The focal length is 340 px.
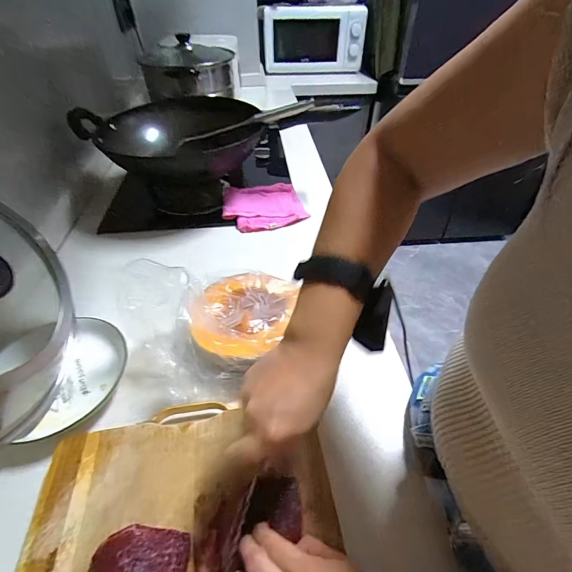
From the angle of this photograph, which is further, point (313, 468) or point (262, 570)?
point (313, 468)

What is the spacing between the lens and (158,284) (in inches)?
29.76

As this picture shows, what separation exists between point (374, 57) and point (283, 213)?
1175mm

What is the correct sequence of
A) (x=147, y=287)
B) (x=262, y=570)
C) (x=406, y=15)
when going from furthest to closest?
1. (x=406, y=15)
2. (x=147, y=287)
3. (x=262, y=570)

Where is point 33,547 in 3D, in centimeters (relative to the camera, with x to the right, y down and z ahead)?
(-22.7, 23.5, 31.0)

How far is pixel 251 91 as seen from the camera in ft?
5.12

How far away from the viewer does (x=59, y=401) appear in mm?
431

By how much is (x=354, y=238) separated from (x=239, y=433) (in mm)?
244

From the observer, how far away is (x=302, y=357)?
28.2cm

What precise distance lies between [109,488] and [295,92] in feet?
5.59

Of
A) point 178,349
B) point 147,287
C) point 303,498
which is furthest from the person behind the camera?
point 147,287

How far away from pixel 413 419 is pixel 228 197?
57.3 cm

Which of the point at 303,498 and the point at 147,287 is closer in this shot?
the point at 303,498

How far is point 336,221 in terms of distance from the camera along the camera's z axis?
1.074 ft

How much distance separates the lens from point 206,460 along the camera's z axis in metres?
0.36

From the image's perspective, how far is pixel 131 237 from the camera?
2.331 ft

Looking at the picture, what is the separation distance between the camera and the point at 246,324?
43.2 cm

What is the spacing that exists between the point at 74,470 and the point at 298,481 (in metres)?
0.23

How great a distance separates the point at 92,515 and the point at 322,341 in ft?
0.90

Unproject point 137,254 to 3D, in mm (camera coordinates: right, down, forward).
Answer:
(-309, -66, 715)

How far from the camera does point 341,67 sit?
64.59 inches

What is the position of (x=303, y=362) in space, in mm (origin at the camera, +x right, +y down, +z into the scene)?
(14, 62, 281)

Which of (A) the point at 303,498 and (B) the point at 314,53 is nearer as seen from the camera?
(A) the point at 303,498
